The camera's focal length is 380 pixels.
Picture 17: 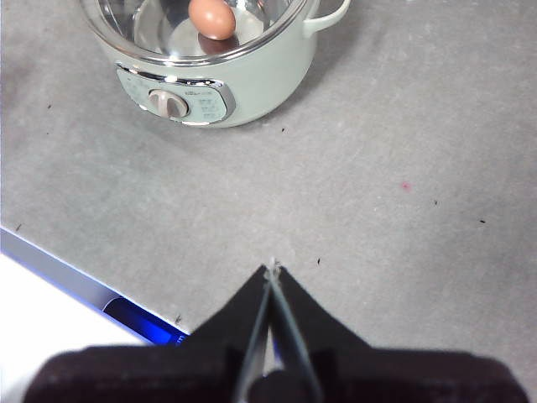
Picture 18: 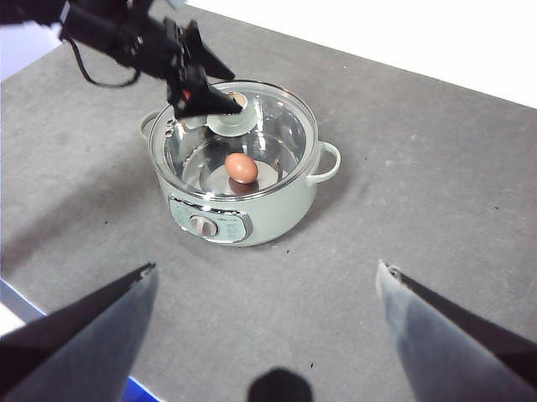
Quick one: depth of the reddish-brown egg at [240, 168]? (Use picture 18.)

About 563 millimeters.

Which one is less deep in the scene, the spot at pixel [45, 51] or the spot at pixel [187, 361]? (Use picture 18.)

I'd say the spot at pixel [187, 361].

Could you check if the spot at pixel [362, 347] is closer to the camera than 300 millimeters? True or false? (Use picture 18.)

False.

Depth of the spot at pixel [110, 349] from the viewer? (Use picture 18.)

Looks like 98 millimeters.

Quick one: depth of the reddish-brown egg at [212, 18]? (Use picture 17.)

The depth is 408 millimeters.

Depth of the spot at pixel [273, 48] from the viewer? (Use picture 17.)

Roughly 353 millimeters from the viewpoint.

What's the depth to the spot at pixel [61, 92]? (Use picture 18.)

It's about 804 millimeters away.

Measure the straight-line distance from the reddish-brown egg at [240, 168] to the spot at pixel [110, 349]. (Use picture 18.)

Somewhere around 473 millimeters.

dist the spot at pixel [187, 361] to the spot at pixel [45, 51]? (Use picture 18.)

I'd say 812 millimeters.

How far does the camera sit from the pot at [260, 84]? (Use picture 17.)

Approximately 384 millimeters.

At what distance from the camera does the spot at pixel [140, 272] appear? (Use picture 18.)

I'd say 115 millimeters.

